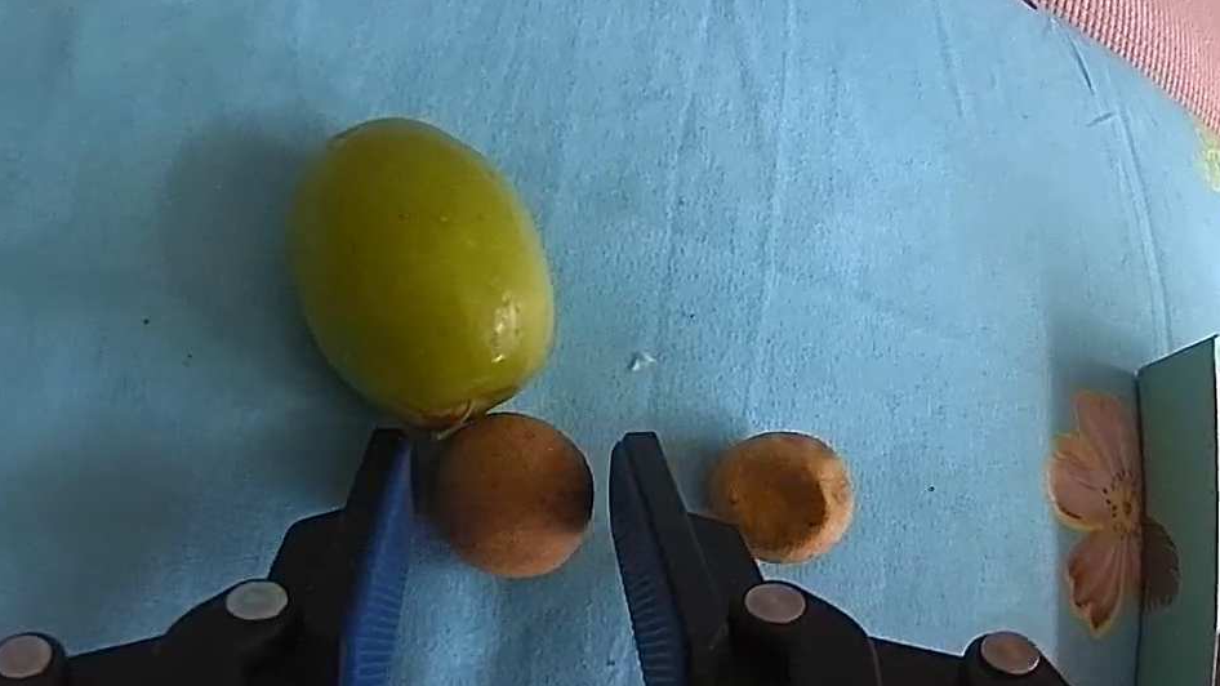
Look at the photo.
> Which would turn out longer in real life, the small brown round fruit at pixel (508, 473) or the green fruit at pixel (415, 252)?
The green fruit.
> If we moved the green fruit at pixel (415, 252) instead of the camera, which way sideways would it need to go to be horizontally centred in the photo?
Right.
> Going from the small brown round fruit at pixel (508, 473) to the green fruit at pixel (415, 252), what are the camera-frame left/right, up/down and forward/back distances? Give it in cm. No need to be exact.
1 cm left / 3 cm up / 0 cm back.
